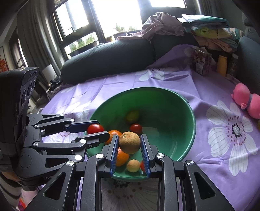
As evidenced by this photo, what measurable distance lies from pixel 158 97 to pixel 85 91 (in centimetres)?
41.9

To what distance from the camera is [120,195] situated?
135 millimetres

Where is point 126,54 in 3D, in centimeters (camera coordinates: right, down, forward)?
(-2.1, -33.6, 51.8)

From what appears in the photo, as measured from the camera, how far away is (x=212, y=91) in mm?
281

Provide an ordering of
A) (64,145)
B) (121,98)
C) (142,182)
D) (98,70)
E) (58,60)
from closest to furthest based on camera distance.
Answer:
(64,145) → (142,182) → (121,98) → (98,70) → (58,60)

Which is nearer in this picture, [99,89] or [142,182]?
[142,182]

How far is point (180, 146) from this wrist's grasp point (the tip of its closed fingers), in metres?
0.099

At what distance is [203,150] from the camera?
6.29 inches

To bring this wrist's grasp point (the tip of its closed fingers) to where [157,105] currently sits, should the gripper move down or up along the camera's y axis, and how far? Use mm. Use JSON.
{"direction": "up", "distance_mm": 52}

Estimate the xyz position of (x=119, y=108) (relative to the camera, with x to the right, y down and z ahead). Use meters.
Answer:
(-0.026, -0.006, 0.258)

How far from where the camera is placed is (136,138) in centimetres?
11.0

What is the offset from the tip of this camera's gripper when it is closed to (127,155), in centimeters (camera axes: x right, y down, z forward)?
(-0.6, 4.6, 4.6)

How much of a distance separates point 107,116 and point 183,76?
323mm

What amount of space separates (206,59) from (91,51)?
697 mm

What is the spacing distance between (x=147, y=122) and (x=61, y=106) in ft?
1.490

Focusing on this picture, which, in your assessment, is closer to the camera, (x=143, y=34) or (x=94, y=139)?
(x=94, y=139)

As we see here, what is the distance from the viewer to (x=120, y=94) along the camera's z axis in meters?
0.245

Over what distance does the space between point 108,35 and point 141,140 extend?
4.646 ft

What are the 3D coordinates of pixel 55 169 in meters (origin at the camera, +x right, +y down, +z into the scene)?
(-0.066, 0.051, 0.059)

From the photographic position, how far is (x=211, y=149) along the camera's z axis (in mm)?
153

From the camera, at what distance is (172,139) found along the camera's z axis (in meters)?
0.192

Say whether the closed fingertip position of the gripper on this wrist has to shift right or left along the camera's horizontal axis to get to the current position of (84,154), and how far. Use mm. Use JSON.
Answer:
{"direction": "left", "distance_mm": 52}

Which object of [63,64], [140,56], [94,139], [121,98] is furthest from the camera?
[63,64]

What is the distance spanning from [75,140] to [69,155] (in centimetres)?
3.0

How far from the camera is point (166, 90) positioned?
0.205 m

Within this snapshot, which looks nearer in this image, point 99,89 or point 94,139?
point 94,139

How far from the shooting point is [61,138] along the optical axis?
28.4 centimetres
